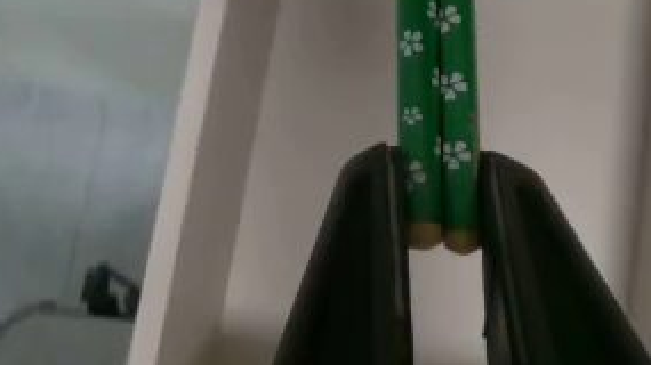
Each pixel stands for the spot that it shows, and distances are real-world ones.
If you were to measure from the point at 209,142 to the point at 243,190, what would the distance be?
0.294 ft

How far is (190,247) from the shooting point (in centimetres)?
52.9

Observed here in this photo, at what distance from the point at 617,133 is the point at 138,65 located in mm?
478

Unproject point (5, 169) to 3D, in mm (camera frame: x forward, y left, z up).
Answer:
(1080, 447, 18)

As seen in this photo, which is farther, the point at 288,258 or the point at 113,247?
the point at 113,247

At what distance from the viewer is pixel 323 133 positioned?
0.629m

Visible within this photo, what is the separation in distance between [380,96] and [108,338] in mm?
375

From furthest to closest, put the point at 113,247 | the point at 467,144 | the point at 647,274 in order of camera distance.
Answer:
the point at 113,247, the point at 647,274, the point at 467,144

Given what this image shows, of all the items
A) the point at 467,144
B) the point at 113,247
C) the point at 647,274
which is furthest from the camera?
the point at 113,247

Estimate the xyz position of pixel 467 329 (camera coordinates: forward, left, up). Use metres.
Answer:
(0.575, -0.111, -0.115)

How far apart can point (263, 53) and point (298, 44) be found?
0.034m

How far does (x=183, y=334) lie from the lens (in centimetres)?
53.4

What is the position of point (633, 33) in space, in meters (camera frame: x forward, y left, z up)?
(0.597, -0.255, 0.124)

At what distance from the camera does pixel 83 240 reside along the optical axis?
1.054 metres

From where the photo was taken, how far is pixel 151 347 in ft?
1.619

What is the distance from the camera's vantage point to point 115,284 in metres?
0.821

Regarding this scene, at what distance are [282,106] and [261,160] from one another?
0.164 ft

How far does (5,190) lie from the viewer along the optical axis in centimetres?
107.7

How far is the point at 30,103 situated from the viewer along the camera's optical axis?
1088 mm

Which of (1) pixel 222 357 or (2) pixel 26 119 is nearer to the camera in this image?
(1) pixel 222 357

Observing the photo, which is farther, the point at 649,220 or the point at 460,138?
the point at 649,220

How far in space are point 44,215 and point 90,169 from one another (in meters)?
0.090

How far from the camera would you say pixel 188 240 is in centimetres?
52.3
